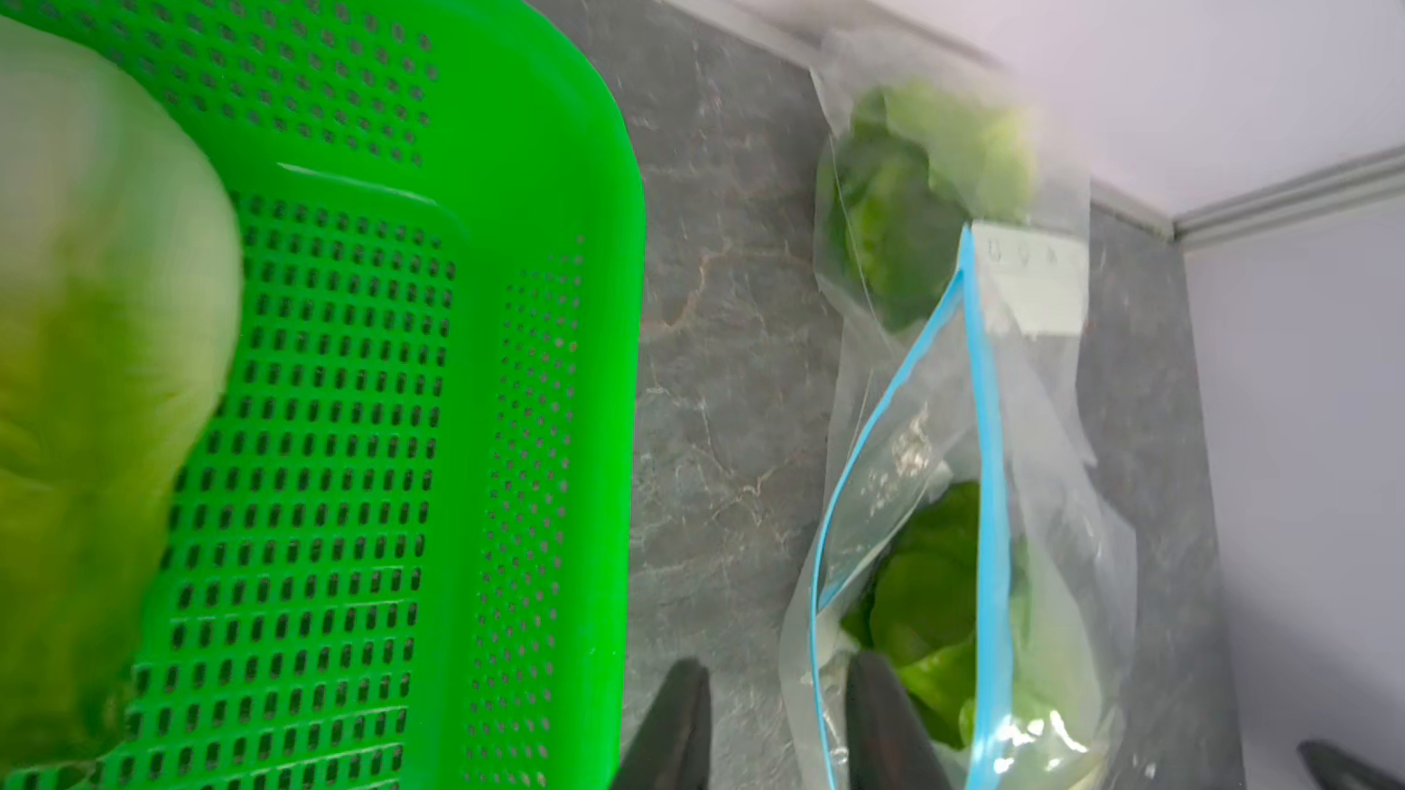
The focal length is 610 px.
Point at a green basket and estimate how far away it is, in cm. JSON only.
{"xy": [377, 719], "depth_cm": 22.7}
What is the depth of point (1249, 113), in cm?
53.7
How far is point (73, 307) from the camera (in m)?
0.143
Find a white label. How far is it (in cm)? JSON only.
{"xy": [1034, 267], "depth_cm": 33.9}
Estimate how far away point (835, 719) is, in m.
0.337
